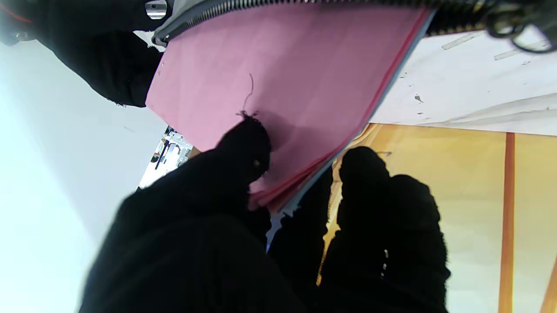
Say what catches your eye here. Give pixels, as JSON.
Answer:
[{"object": "open zip teeth", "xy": [255, 3]}]

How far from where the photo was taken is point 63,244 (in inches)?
39.08

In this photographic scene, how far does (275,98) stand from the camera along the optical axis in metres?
0.124

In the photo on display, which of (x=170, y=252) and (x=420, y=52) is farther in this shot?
(x=420, y=52)

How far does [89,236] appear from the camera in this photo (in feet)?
3.471

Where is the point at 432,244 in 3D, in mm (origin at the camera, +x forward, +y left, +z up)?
(98, -64, -35)

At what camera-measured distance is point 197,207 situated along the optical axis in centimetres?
6.7

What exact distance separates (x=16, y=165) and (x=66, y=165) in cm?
13.7

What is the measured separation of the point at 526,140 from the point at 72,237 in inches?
58.02

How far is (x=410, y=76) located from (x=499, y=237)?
265mm

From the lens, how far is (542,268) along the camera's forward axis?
0.294 meters

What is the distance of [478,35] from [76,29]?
0.366 meters

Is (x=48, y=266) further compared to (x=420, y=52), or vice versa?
(x=48, y=266)

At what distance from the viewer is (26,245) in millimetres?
900

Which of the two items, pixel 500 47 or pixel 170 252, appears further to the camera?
pixel 500 47

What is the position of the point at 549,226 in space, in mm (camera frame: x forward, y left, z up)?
(309, -364, -90)

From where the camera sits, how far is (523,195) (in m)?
0.341

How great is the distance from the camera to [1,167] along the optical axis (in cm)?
78.6
